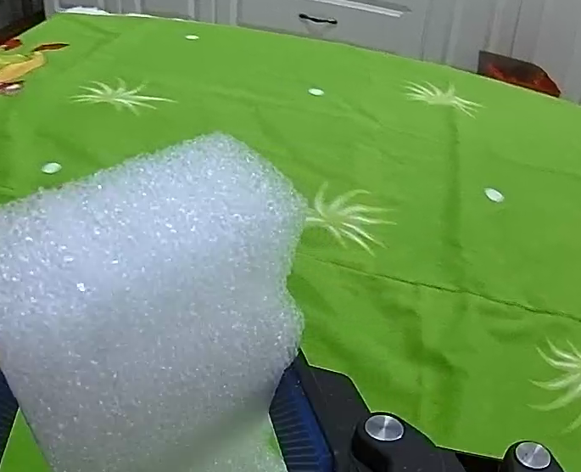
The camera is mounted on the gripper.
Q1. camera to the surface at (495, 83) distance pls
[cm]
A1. 45.6 cm.

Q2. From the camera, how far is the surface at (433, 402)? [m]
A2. 0.198 m.

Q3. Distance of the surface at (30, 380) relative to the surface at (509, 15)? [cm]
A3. 174.2 cm.

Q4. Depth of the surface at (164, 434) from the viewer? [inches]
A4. 3.4 in.

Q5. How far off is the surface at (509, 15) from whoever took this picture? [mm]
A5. 1470 mm.

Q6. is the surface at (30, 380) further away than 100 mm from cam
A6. No.

